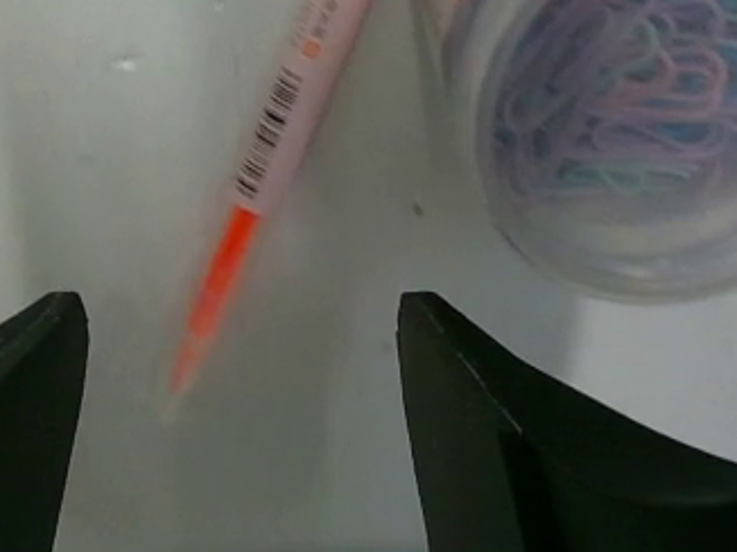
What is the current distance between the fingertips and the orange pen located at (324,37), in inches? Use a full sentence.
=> The gap between the jaw tips and the orange pen located at (324,37) is about 2.0 inches.
